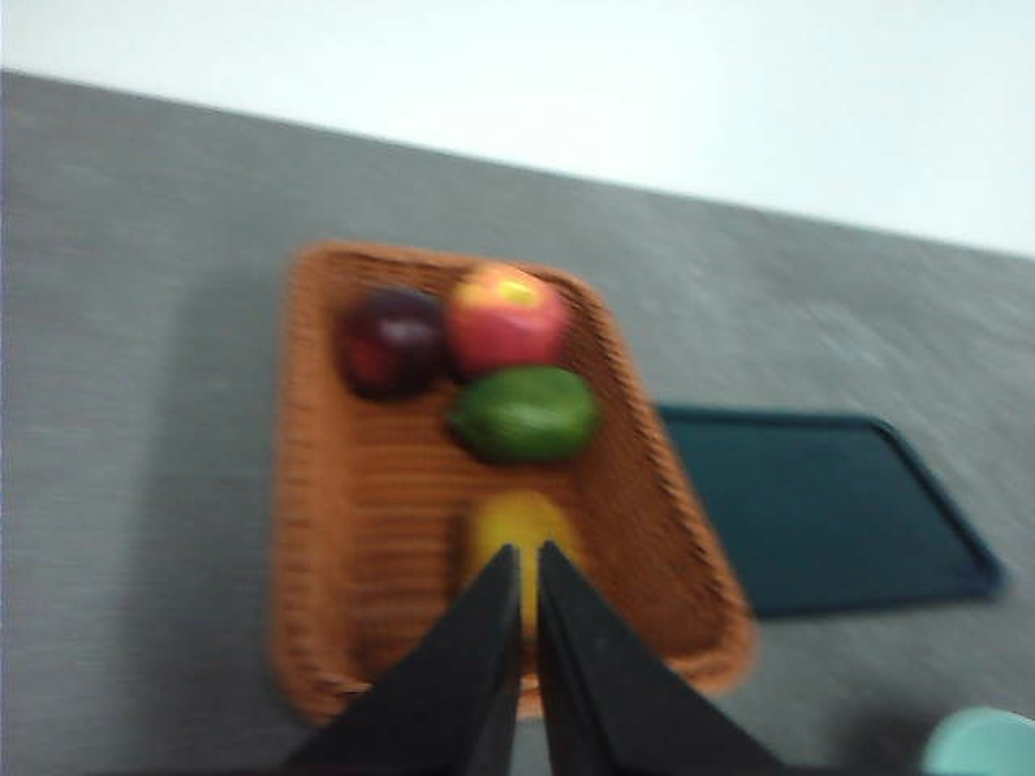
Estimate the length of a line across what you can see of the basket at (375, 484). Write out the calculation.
True size: about 19.6 cm
Edges: (276, 486), (673, 454)
Apparent size = sqrt((673 - 276)^2 + (486 - 454)^2) = 398 px
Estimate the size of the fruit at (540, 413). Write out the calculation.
True size: about 8.2 cm
Edges: (448, 413), (597, 413)
Apparent size = 597 - 448 = 149 px
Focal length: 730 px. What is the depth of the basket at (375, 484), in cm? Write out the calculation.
Depth = focal length * true size / apparent size = 730 * 19.6 / 398 = 35.9 cm
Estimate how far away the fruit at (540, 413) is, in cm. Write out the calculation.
Depth = focal length * true size / apparent size = 730 * 8.2 / 149 = 40.2 cm
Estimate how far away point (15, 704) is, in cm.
26.9
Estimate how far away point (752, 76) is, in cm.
75.2
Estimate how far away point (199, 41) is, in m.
0.613
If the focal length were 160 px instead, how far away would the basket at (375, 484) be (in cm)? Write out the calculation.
Depth = focal length * true size / apparent size = 160 * 19.6 / 398 = 7.9 cm
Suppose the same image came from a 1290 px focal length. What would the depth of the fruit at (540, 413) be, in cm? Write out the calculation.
Depth = focal length * true size / apparent size = 1290 * 8.2 / 149 = 71.0 cm
